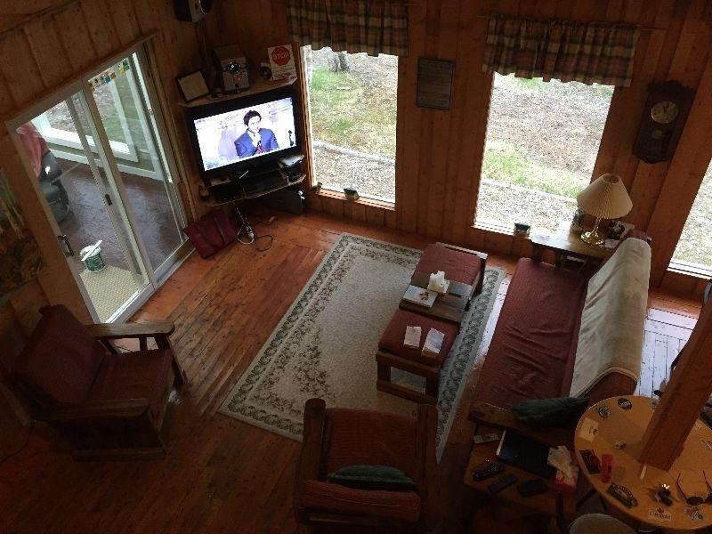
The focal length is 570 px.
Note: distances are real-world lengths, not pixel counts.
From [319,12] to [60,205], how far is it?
266 cm

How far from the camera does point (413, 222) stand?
18.7 ft

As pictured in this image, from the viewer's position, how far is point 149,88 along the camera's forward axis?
4.65 m

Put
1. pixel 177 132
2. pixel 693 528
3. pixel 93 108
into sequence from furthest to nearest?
pixel 177 132 → pixel 93 108 → pixel 693 528

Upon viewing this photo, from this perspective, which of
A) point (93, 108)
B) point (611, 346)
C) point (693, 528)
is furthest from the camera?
point (93, 108)

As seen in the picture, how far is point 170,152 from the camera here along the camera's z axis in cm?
505

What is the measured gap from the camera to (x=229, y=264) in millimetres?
5406

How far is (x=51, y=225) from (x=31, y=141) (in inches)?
24.6

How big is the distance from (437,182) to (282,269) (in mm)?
1661

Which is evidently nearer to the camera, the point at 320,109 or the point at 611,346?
the point at 611,346

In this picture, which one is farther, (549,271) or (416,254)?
(416,254)

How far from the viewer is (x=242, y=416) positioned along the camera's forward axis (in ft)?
13.3

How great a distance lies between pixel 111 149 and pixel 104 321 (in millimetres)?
1393

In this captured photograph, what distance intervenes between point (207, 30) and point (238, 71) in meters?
0.57

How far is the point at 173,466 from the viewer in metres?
3.77

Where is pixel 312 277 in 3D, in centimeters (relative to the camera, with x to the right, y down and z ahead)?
(-40, 9, 523)

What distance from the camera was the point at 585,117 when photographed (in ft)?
14.9

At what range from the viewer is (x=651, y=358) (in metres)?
4.41

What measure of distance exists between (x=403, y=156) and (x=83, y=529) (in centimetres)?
381

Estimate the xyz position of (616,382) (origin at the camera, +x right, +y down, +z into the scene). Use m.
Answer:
(1.43, 0.63, 3.13)

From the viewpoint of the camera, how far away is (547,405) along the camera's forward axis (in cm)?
313

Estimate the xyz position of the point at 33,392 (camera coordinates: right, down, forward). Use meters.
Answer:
(-1.86, 0.73, 3.29)
